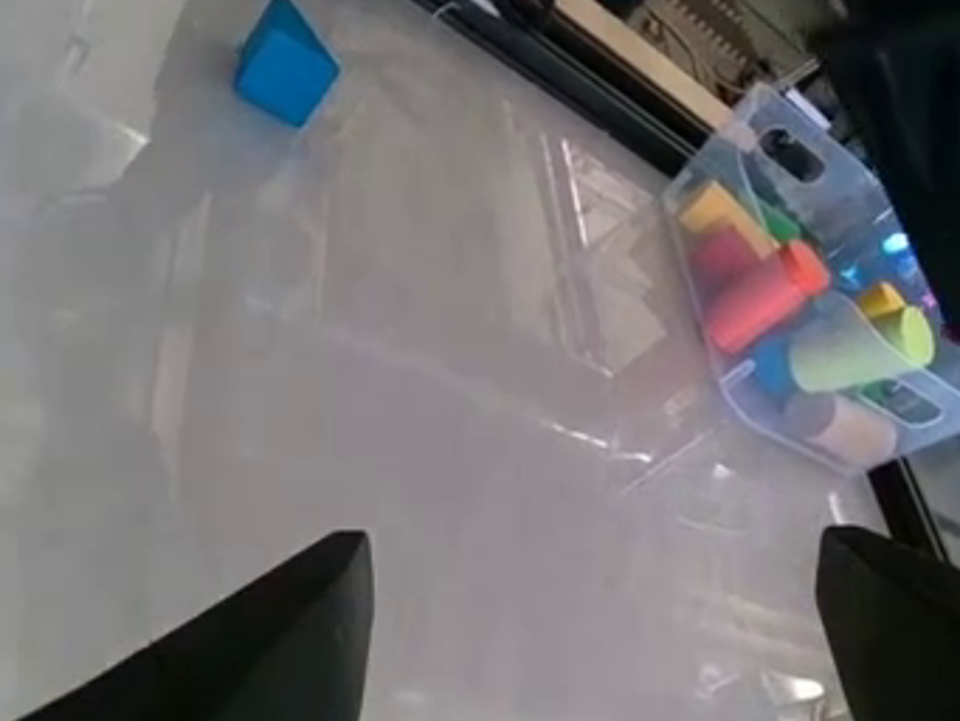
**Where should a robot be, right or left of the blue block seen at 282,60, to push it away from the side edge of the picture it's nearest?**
Left

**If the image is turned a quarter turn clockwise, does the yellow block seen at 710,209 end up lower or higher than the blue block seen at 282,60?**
Lower

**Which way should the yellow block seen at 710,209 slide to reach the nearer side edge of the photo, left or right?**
Right

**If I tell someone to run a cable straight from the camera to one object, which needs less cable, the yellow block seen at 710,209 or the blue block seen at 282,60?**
The blue block

